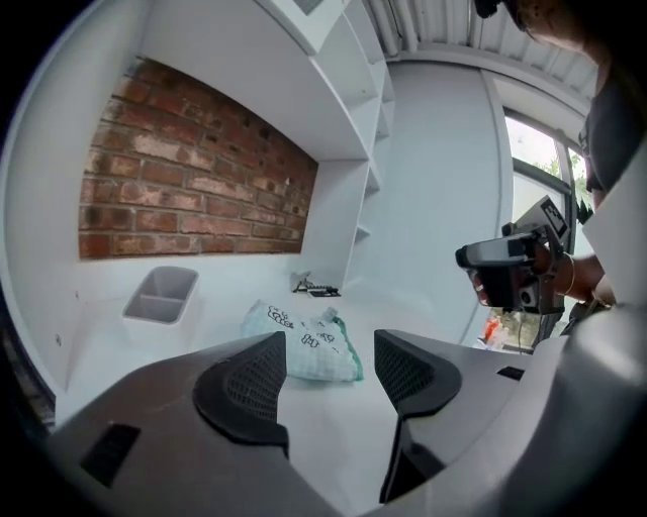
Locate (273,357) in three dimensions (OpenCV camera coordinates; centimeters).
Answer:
(-3.1, 5.6, 7.5)

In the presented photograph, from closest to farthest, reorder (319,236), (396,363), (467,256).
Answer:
(396,363) → (467,256) → (319,236)

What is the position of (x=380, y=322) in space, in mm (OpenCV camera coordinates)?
(137, 171, 377)

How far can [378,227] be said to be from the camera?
2.647 feet

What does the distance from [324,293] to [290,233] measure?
0.375 meters

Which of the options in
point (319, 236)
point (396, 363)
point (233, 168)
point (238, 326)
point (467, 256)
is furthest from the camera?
point (319, 236)

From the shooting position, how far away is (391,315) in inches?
16.97

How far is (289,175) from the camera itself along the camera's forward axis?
24.19 inches

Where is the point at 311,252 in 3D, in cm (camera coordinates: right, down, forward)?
(-7.0, -2.1, 65.1)

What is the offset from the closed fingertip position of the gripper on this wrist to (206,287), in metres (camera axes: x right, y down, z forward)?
(-0.325, 0.024, 0.226)

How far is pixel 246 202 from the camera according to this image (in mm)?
481

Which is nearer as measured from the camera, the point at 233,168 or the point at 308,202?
the point at 233,168

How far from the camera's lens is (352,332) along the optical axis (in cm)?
31.0

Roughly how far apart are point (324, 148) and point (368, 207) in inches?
15.95

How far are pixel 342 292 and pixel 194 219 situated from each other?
0.532m

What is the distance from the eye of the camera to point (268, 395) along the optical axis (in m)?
0.065

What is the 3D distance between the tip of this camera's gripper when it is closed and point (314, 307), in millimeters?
298

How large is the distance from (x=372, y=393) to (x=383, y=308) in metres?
0.334

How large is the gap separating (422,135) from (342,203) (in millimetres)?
764

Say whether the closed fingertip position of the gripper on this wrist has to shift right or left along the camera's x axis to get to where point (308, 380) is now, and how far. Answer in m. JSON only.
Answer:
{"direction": "left", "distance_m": 0.034}

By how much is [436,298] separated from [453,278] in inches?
6.29

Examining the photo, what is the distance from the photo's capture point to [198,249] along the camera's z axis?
378 mm

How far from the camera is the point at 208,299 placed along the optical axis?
0.292 meters

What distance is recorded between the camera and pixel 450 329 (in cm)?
78.7

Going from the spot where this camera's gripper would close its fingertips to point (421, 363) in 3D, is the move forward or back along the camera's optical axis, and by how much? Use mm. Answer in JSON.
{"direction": "back", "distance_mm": 62}

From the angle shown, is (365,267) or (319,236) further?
(365,267)

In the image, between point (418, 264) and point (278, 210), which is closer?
point (278, 210)
